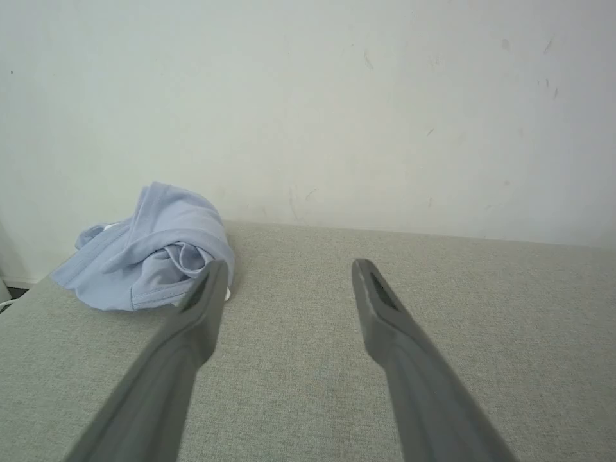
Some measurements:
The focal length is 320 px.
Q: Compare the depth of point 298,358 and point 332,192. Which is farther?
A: Point 332,192
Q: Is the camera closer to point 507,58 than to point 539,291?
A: No
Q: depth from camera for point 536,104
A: ~49.9 cm
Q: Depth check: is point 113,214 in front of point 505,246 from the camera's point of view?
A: No
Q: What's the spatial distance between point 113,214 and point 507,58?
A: ~80.7 cm
